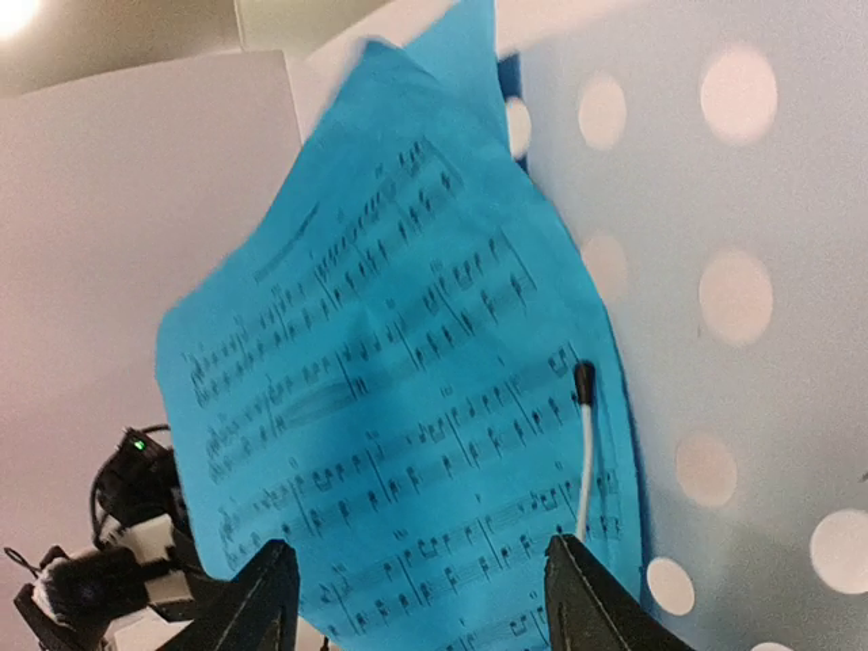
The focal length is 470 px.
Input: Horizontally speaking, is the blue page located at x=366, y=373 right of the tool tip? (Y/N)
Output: N.
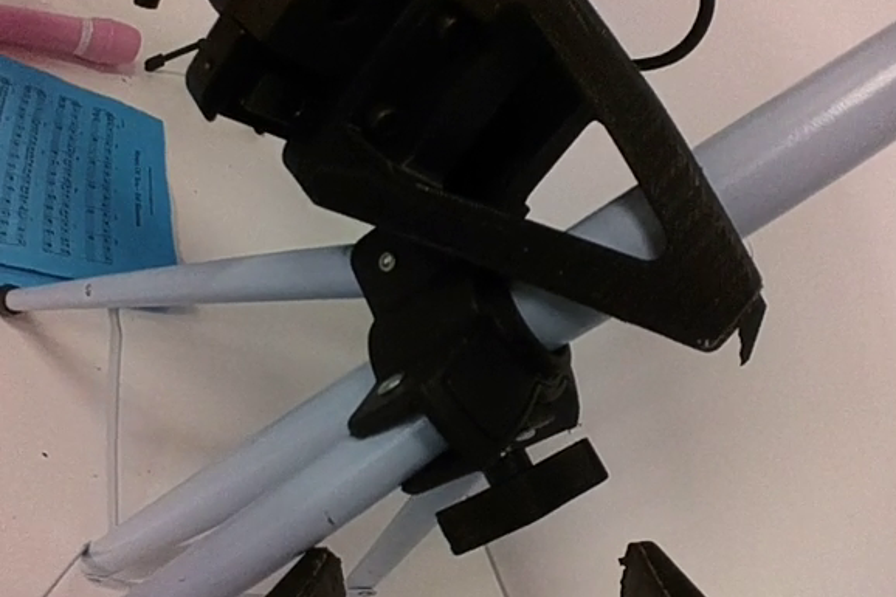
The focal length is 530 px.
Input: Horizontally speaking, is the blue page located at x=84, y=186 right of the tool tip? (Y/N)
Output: N.
